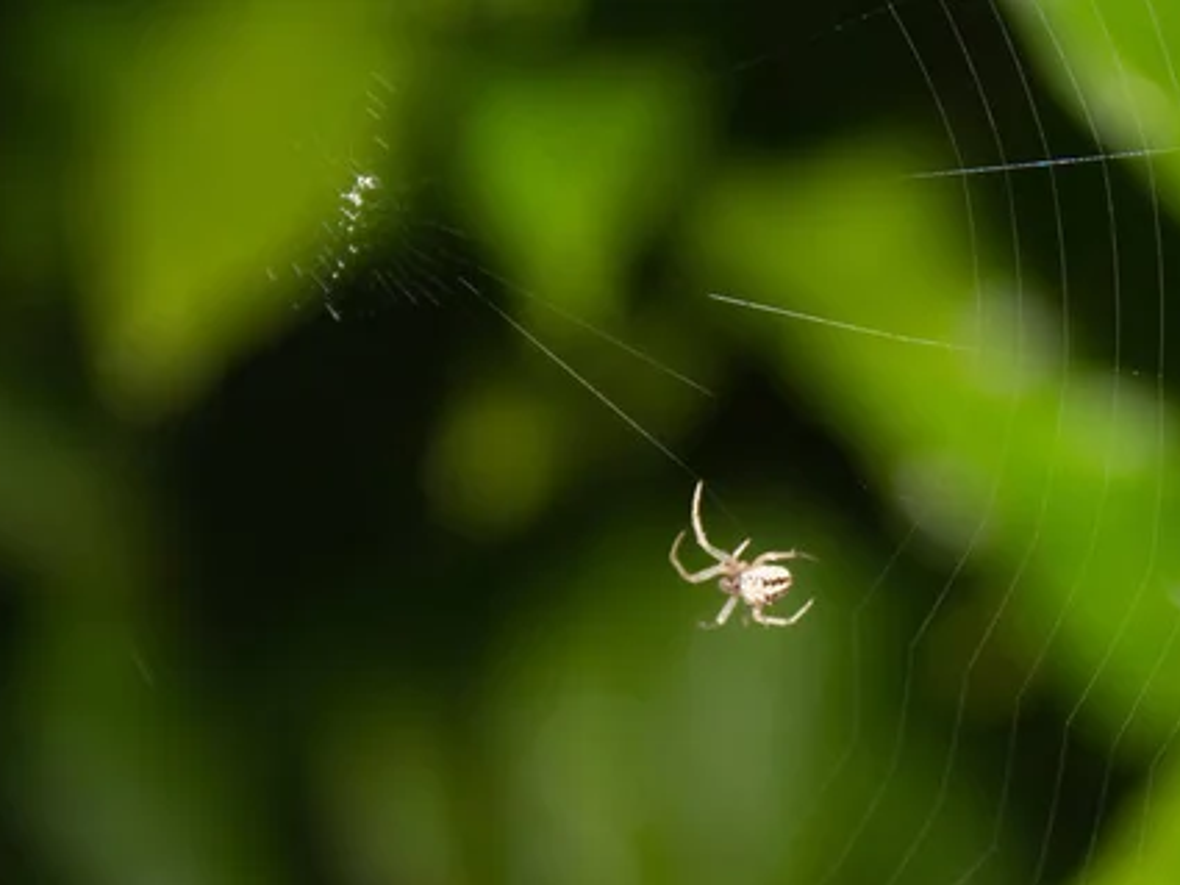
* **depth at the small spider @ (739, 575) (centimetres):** 20.0
